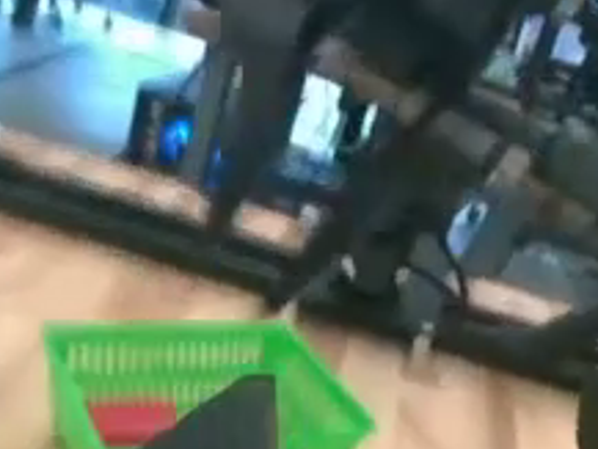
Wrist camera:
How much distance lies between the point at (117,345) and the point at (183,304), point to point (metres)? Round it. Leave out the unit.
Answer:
0.17
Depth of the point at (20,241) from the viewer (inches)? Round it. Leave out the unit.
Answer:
27
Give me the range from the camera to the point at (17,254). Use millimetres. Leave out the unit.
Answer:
675
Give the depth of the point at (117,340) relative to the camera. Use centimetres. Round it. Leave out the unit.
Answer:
49
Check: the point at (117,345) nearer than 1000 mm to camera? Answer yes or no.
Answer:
yes
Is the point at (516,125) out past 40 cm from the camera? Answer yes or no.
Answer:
no
